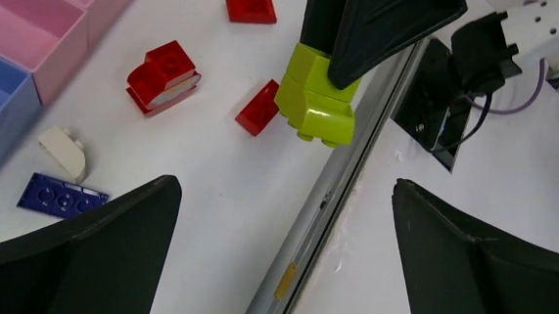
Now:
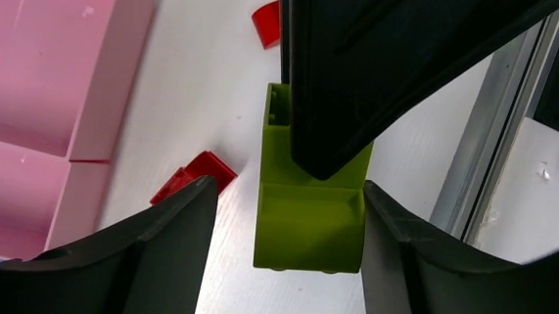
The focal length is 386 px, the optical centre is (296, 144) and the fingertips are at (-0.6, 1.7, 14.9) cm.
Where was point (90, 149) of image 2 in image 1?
[93, 19]
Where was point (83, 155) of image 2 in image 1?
[90, 17]
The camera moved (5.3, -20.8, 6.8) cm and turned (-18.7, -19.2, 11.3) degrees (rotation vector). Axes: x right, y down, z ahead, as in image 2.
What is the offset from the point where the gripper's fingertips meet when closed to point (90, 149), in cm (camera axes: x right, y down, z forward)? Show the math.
Match in image 1: (93, 19)
Lens distortion: small
With the camera's turn undone = (93, 19) rotated by (18.7, 19.2, -11.3) degrees = (188, -81)
Disparity in y = -81 - 149 = -230 px
Pixels from centre = -81 - 144 = -225 px
Depth = (focal length · move down - pixels from centre · move ahead) / disparity = (386 · (-20.8) - (-225) · 6.8) / (-230) = (-8028.8 - (-1530)) / (-230) = -6498.8 / (-230) = 28.3 cm
Right of the camera ≈ -15.3 cm
Down from the camera ≈ 0.4 cm
From the fingertips = (right, down, depth) - fingertips = (-15.3, 0.4, 28.3) - (-0.6, 1.7, 14.9) = (-14.7, -1.3, 13.4) cm
Between the fingers? no
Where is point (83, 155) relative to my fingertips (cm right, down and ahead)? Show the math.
Match in image 1: (90, 17)
Lens distortion: small
With the camera's turn undone = (90, 17) rotated by (18.7, 19.2, -11.3) degrees = (185, -82)
Disparity in y = -82 - 155 = -237 px
Pixels from centre = -82 - 144 = -226 px
Depth = (focal length · move down - pixels from centre · move ahead) / disparity = (386 · (-20.8) - (-226) · 6.8) / (-237) = (-8028.8 - (-1536.8)) / (-237) = -6492 / (-237) = 27.4 cm
Right of the camera ≈ -15.3 cm
Down from the camera ≈ 0.8 cm
From the fingertips = (right, down, depth) - fingertips = (-15.3, 0.8, 27.4) - (-0.6, 1.7, 14.9) = (-14.7, -0.9, 12.5) cm
Between the fingers? no
